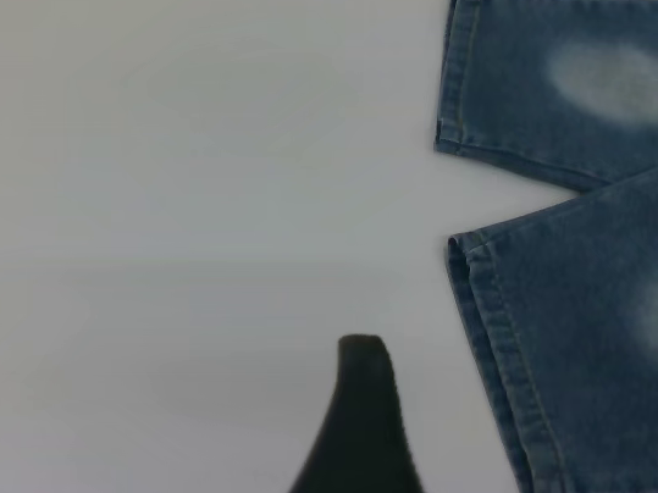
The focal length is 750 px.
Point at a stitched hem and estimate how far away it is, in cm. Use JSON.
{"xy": [526, 432], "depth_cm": 42.0}
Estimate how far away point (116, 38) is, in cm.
62.5
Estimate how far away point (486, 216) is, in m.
0.520
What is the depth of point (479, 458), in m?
0.421
